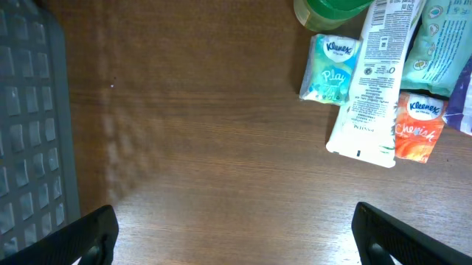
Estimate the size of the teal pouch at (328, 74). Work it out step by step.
Physical size ≈ 7.3 cm
Edge pixels: (323, 102), (337, 36)
Size in the image = √((337 − 323)² + (102 − 36)²) = 67 px
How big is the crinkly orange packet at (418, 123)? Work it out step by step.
Physical size ≈ 7.6 cm
Edge pixels: (412, 159), (424, 95)
Size in the image = √((424 − 412)² + (159 − 95)²) = 65 px
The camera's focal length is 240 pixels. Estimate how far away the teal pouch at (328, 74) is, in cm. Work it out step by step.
Depth = focal length × physical size / size in the image = 240 × 7.3 / 67 = 26.1 cm
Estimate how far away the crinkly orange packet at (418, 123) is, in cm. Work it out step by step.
Depth = focal length × physical size / size in the image = 240 × 7.6 / 65 = 28.1 cm
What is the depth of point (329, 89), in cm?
26.8
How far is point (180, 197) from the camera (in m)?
0.34
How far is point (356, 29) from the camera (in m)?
0.28
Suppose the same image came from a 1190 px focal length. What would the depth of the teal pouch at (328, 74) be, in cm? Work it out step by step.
Depth = focal length × physical size / size in the image = 1190 × 7.3 / 67 = 129.7 cm
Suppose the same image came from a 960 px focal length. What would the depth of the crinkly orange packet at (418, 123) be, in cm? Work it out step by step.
Depth = focal length × physical size / size in the image = 960 × 7.6 / 65 = 112.2 cm
